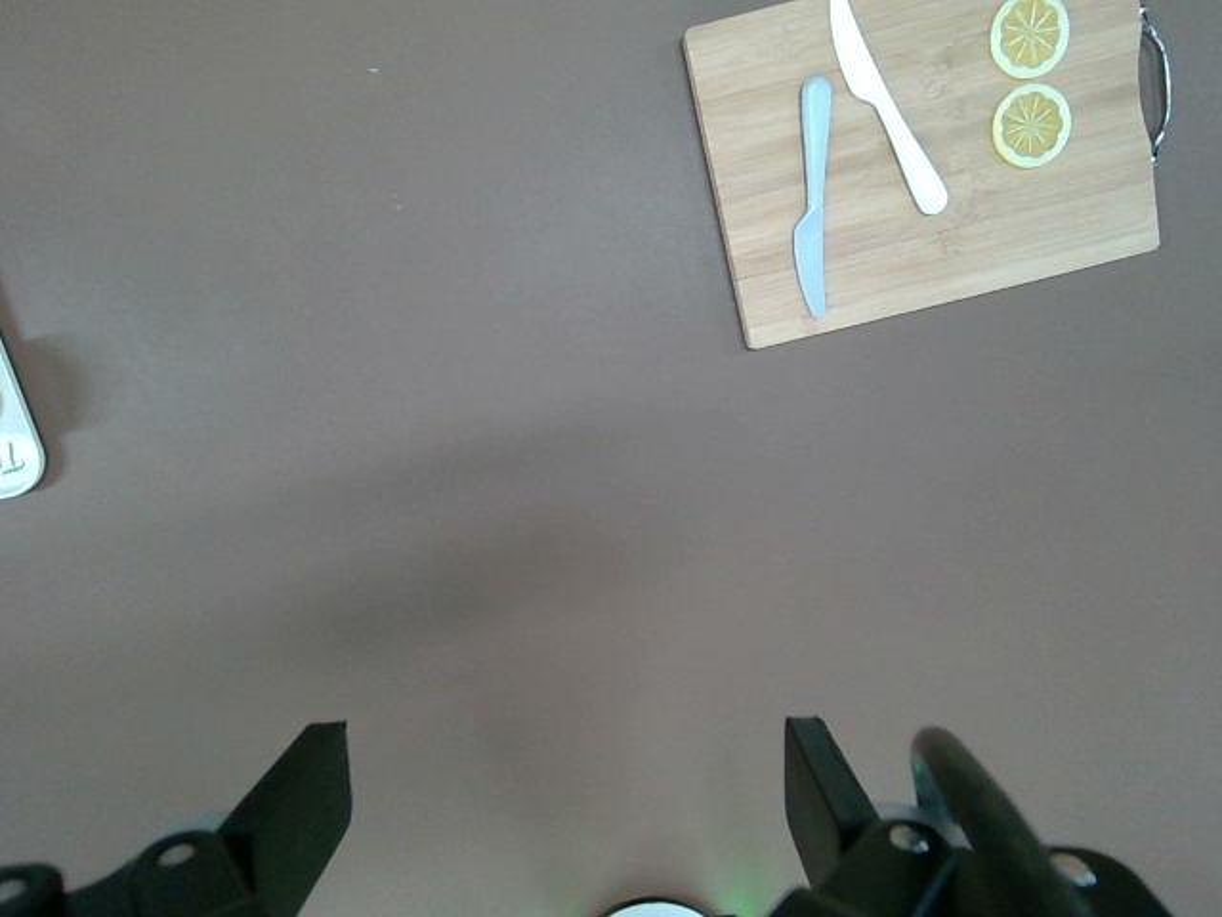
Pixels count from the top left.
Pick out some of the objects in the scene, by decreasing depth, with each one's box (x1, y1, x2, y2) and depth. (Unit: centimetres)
white plastic object: [0, 336, 46, 499]; 59.2 cm
wooden cutting board: [684, 0, 1159, 350]; 57.3 cm
white knife: [831, 0, 949, 216]; 56.4 cm
yellow lemon slice: [991, 84, 1071, 168]; 56.0 cm
light blue knife: [794, 76, 832, 319]; 54.9 cm

